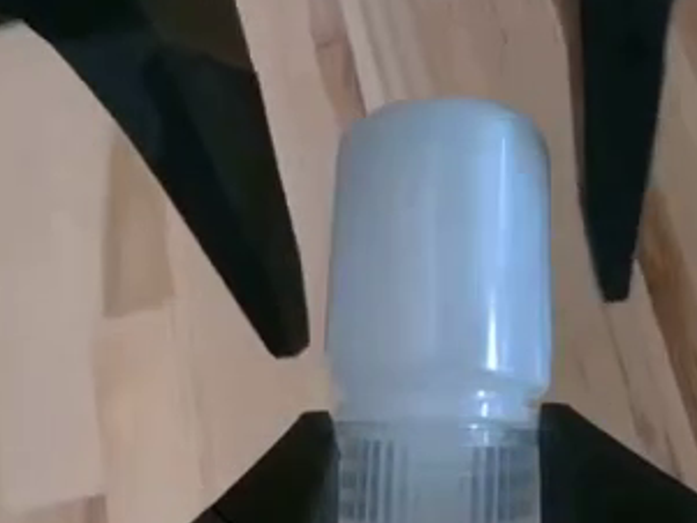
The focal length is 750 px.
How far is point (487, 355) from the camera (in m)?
0.101
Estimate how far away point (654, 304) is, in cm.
27.2
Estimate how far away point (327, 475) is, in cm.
9.3
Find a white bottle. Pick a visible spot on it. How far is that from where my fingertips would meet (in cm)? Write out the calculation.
Where the fingertips would meet: at (436, 439), depth ≈ 10.9 cm
White bottle: at (443, 313), depth ≈ 10.2 cm
Forward = object depth − fingertip depth = 10.2 − 10.9 = -0.7 cm
Right of the fingertips ≈ 0.0 cm
Down from the fingertips ≈ -1.8 cm
Distance = √(forward² + right² + down²) = √((-0.7)² + 0.0² + (-1.8)²) = 1.9 cm
